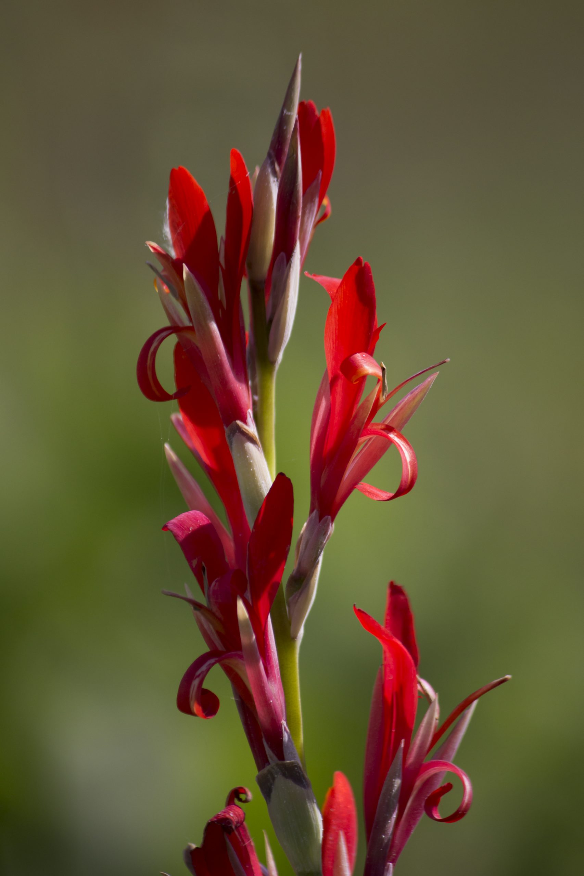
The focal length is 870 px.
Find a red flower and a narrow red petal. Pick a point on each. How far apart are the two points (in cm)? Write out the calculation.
Red flower: pixel (240, 618), depth ≈ 15.3 cm
Narrow red petal: pixel (270, 546), depth ≈ 15.8 cm
Difference in the image plane ≈ 1.3 cm
Depth difference = 15.8 - 15.3 = 0.5 cm
Total distance = sqrt(difference in the image plane^2 + depth difference^2) = sqrt(1.3^2 + 0.5^2) = 1.4 cm
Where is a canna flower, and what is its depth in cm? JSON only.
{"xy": [349, 427], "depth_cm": 16.6}
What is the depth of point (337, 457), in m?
0.166
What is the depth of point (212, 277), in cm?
17.0
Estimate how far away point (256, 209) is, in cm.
17.0
